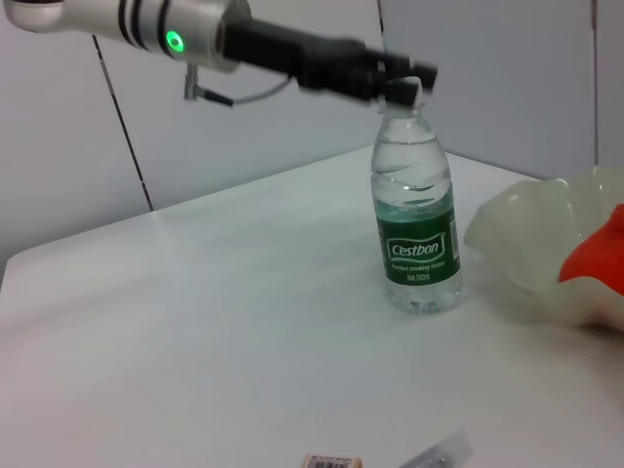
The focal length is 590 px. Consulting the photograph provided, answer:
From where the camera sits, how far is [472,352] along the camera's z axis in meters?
0.406

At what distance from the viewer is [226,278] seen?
1.932 ft

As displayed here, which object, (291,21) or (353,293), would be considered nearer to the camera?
(353,293)

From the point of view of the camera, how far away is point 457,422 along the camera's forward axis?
348mm

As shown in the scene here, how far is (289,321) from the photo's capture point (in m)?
0.490

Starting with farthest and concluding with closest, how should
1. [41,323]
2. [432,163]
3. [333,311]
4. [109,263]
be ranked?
[109,263] > [41,323] > [333,311] > [432,163]

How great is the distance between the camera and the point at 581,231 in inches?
19.92

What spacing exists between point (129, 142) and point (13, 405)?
17.31 inches

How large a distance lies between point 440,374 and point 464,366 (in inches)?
0.71

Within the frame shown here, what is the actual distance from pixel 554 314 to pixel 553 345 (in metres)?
0.021

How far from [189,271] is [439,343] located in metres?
0.300

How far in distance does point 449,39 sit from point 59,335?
562mm

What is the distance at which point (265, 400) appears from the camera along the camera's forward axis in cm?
40.0

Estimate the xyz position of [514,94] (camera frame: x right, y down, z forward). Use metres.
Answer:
(0.221, -0.160, 0.673)

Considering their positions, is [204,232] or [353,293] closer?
[353,293]

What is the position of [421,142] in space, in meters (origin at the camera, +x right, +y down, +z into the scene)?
(0.072, -0.065, 0.414)

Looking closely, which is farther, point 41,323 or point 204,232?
point 204,232

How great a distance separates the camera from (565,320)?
1.324 ft

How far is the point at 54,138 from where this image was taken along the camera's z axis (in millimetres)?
773

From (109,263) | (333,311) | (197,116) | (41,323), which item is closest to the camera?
(333,311)

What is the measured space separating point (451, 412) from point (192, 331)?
0.240 m

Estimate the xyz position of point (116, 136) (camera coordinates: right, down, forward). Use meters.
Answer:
(-0.272, -0.133, 0.800)

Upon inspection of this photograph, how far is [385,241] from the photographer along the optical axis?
1.469 feet
